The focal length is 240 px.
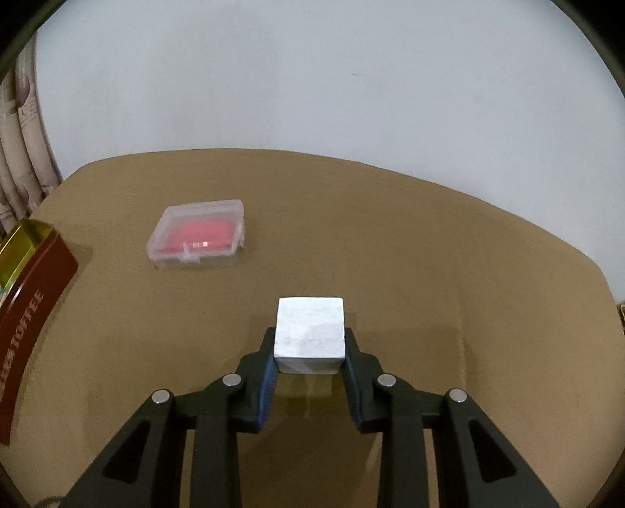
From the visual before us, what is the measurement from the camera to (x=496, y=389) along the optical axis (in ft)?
0.349

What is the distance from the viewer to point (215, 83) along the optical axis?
271mm

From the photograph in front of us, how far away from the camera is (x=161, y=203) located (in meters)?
0.219

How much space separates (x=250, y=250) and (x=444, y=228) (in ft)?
0.589

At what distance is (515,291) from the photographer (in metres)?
0.160

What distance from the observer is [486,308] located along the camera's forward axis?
149 millimetres

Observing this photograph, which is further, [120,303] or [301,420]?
[120,303]

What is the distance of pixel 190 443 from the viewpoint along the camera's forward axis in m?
0.086

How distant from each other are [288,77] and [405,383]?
0.356 m

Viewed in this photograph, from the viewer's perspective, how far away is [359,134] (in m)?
0.303

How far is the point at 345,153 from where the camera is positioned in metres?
0.329

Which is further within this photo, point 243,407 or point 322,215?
point 322,215

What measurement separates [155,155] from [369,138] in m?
0.342

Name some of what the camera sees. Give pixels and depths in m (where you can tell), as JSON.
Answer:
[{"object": "white wall", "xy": [313, 78], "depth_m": 0.255}, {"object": "pink insert", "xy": [197, 237]}, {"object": "white cube", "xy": [309, 334], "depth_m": 0.098}, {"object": "tan table", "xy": [430, 254], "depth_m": 0.183}]

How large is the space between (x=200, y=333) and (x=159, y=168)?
27.6cm

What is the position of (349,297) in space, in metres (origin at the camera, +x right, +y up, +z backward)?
(0.025, -0.022, -0.153)

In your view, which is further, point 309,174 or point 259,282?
point 309,174

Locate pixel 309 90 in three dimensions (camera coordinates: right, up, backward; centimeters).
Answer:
(-0.1, 23.7, -26.8)
